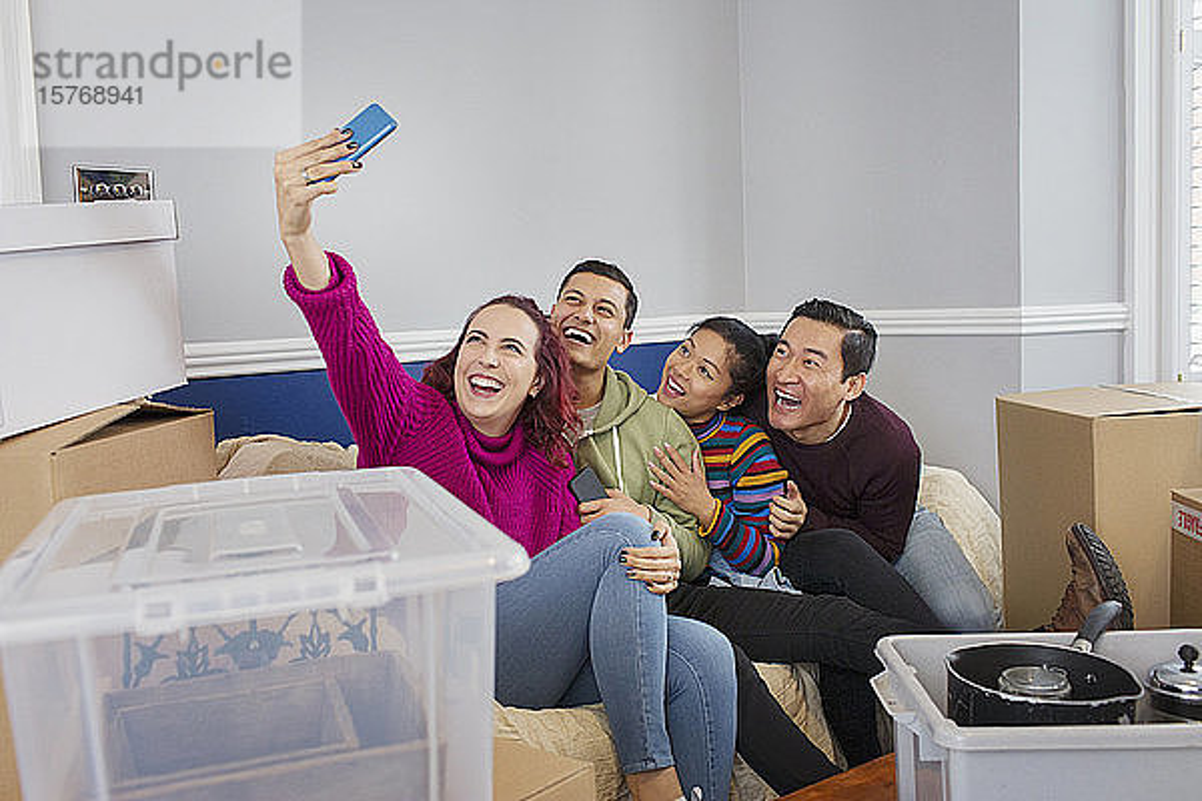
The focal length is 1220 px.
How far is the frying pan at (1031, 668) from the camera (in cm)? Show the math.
Edge pixels: (946, 691), (1142, 685)
Actual size ≈ 17.8 cm
Size in the image = √((1142 − 946)² + (691 − 685)²) = 196 px
Distance from the camera = focal length × actual size ÷ size in the image = 1220 × 17.8 ÷ 196 = 110.8 cm
